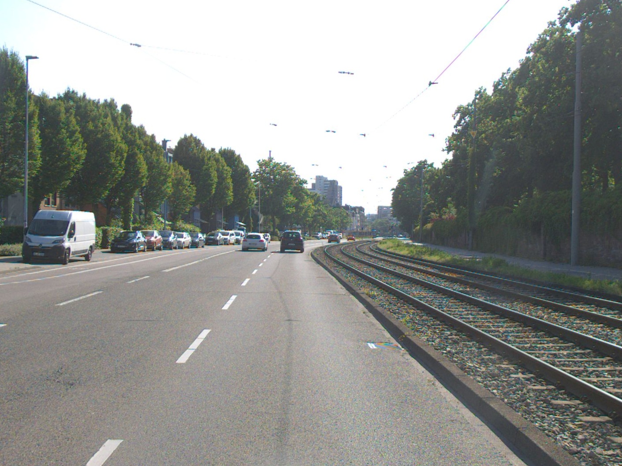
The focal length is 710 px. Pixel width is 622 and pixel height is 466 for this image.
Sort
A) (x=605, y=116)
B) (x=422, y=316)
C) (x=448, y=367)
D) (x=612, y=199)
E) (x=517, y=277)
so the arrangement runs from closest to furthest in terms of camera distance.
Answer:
1. (x=448, y=367)
2. (x=422, y=316)
3. (x=517, y=277)
4. (x=612, y=199)
5. (x=605, y=116)

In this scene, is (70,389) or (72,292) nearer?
(70,389)

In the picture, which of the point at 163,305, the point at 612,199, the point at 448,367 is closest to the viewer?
the point at 448,367

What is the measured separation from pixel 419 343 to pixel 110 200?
53462 millimetres

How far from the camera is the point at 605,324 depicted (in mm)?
13320

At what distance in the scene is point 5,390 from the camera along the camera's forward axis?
22.7 ft

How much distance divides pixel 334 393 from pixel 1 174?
35217mm

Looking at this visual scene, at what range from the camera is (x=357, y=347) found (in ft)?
32.5

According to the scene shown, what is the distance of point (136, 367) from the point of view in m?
8.11

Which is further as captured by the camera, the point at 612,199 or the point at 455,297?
the point at 612,199

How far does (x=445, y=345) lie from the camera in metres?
9.92

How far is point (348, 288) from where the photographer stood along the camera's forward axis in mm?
20640

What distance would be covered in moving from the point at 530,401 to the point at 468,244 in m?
54.4

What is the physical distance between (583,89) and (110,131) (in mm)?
33651

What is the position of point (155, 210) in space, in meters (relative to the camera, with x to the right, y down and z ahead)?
(-15.49, -2.11, 70.93)

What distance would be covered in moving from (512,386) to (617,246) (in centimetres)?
2459

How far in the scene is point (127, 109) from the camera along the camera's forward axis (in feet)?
202

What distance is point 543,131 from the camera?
37824 mm

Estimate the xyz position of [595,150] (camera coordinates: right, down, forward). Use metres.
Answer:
(14.66, -4.06, 36.84)

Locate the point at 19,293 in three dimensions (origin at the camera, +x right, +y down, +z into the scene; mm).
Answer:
(-7325, 1442, 17829)

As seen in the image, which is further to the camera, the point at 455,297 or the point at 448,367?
the point at 455,297

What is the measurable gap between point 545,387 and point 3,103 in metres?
35.6

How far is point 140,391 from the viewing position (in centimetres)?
690
